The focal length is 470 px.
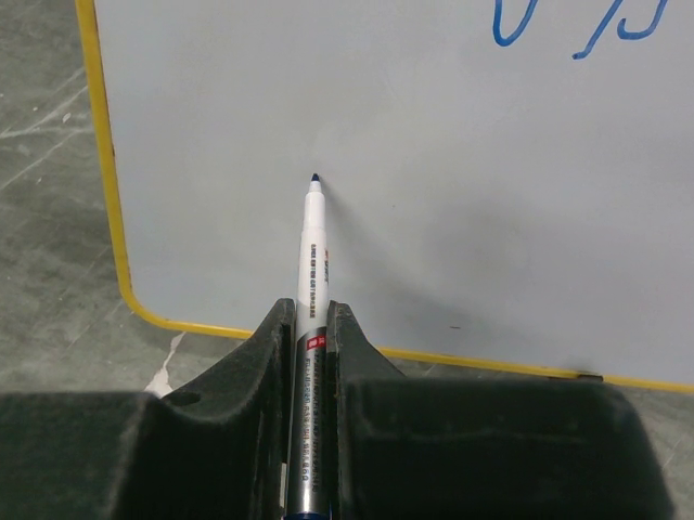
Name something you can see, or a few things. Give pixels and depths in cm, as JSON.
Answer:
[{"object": "lettering", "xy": [638, 37], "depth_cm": 16.3}, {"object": "board", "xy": [474, 195], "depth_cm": 20.1}, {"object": "white marker", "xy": [311, 233], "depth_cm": 15.9}]

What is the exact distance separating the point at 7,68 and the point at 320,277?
29.0 centimetres

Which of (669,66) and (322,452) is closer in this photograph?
(322,452)

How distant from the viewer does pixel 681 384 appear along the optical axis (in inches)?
10.80

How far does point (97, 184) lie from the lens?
28.5 centimetres

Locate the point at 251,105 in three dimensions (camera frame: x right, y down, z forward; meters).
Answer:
(-0.037, -0.059, 0.178)

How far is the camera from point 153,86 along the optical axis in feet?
0.57

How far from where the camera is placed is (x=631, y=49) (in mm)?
165

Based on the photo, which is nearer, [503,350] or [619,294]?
[619,294]

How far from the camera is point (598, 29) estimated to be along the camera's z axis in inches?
6.37

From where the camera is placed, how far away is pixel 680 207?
20.4cm

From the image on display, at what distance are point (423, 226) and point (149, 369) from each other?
0.17 meters

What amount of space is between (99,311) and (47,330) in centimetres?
2.9

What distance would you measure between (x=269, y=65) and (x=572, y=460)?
166 mm

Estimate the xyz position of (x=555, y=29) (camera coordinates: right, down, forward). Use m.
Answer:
(0.072, -0.079, 0.162)

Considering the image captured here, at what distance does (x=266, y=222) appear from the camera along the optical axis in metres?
0.21

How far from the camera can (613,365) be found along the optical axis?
0.27m

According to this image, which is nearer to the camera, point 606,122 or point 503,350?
point 606,122
